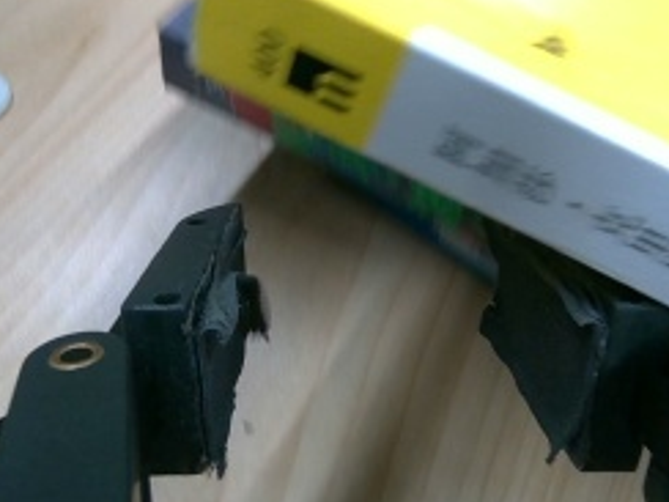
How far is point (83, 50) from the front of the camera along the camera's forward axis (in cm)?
18.6

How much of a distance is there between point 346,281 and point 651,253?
87 mm

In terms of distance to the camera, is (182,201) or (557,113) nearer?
(557,113)

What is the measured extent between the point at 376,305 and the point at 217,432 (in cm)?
7.0

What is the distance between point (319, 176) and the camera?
16.7cm

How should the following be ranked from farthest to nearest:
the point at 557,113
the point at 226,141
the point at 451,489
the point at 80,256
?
1. the point at 226,141
2. the point at 80,256
3. the point at 451,489
4. the point at 557,113

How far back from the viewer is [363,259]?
15.4cm

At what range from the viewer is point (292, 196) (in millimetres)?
163

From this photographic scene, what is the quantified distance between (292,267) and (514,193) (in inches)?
3.16

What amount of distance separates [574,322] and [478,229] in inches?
2.60

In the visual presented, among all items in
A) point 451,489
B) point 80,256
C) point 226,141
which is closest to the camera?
point 451,489

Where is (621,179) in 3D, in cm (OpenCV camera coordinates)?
(3.5, -0.9, 7.4)

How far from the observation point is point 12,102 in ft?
0.56

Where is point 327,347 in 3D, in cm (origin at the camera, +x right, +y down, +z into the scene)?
(-0.2, 2.3, 14.0)

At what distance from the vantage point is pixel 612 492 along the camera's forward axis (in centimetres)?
12.8

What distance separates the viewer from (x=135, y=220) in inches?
6.05

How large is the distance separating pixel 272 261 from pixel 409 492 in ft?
0.21

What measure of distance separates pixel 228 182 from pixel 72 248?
43 millimetres

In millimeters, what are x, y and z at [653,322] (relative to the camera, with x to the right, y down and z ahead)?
(40, 9, 74)

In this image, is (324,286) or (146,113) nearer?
(324,286)

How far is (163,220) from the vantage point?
155mm

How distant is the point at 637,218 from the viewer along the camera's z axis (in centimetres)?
7.7
